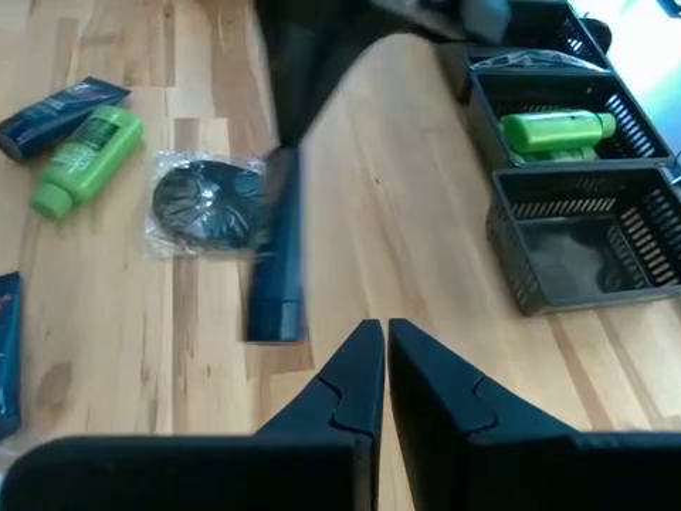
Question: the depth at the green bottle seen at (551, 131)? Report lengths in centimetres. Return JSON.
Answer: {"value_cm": 38.4}

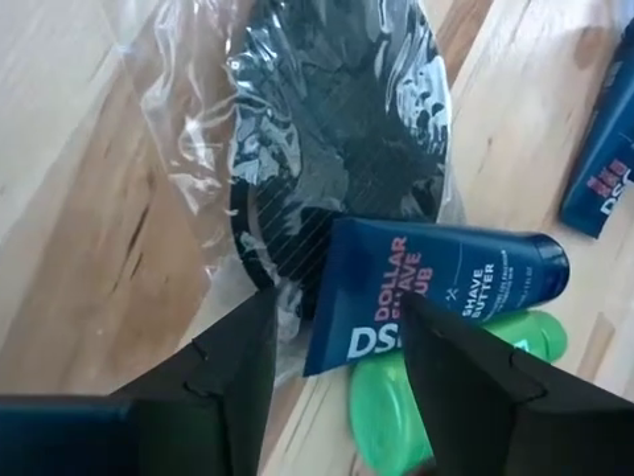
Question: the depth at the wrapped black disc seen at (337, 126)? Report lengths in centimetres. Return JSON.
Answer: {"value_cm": 10.9}

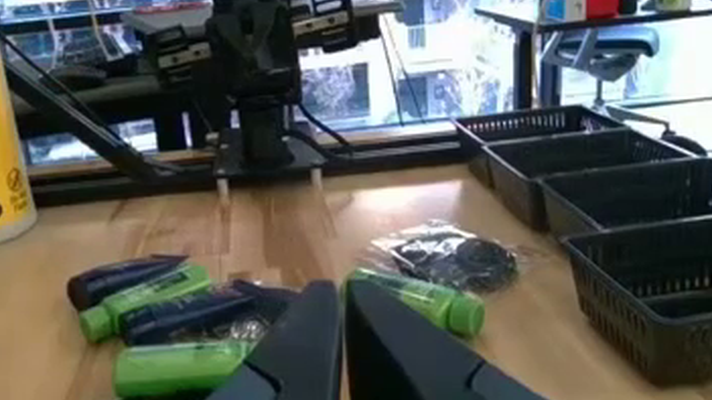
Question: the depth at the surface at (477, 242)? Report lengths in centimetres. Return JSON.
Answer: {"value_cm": 55.7}

